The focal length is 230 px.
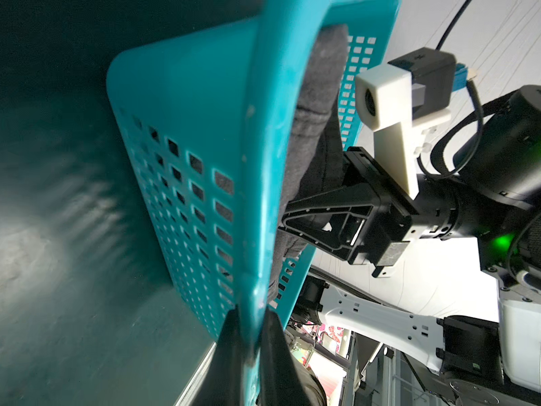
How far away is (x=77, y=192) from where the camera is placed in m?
0.101

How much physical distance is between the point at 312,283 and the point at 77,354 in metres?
0.425

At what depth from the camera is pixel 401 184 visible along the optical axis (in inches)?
6.96

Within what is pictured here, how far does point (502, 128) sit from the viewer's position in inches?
6.89

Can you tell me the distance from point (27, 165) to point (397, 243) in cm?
22.0

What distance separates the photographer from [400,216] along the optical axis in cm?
17.6

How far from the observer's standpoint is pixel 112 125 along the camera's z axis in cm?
10.7

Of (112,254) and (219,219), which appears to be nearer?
(219,219)

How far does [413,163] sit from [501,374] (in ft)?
1.212

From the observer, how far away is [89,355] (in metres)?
0.140

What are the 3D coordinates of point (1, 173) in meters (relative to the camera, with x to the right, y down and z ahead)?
(-0.098, -0.010, 0.075)

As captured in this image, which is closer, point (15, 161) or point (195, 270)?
point (15, 161)

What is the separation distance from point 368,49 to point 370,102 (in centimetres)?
16.6

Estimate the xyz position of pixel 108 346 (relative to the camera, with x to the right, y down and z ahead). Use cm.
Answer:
(-11.4, 9.4, 15.3)

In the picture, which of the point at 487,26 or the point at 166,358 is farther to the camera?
the point at 487,26

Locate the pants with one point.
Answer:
(318, 105)

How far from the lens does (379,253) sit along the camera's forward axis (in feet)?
0.618

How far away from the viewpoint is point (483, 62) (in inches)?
17.99
